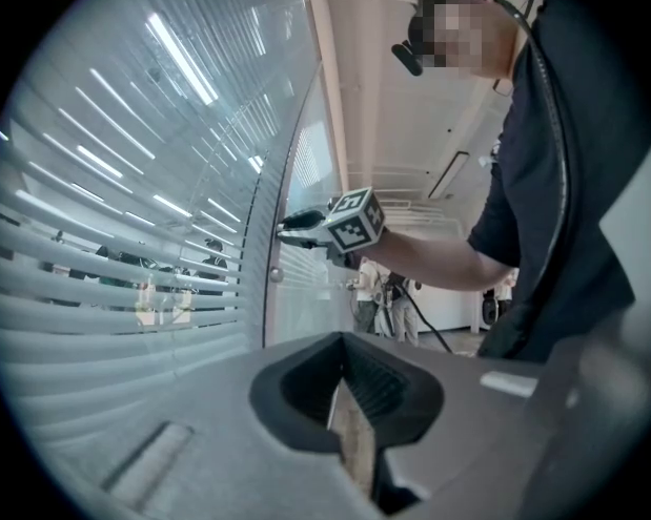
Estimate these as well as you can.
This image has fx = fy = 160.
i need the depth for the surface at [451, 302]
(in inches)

The surface at [451, 302] sits about 109.2 inches away.

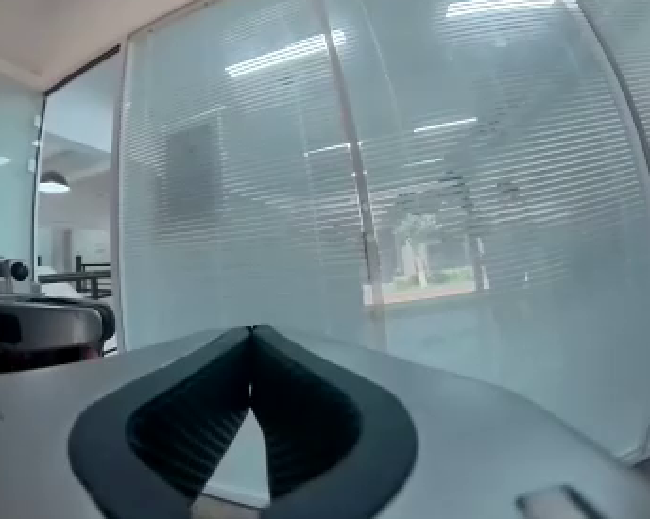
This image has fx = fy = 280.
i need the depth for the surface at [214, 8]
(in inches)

The surface at [214, 8] sits about 35.7 inches away.

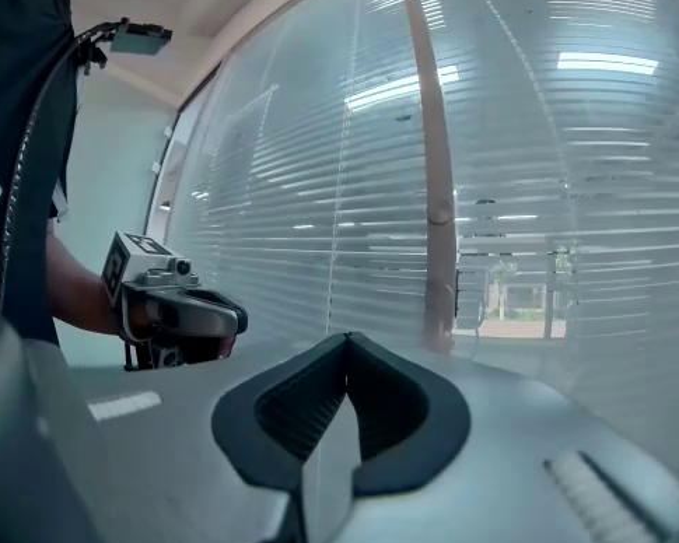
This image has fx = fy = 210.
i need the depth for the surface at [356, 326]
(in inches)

The surface at [356, 326] sits about 12.4 inches away.

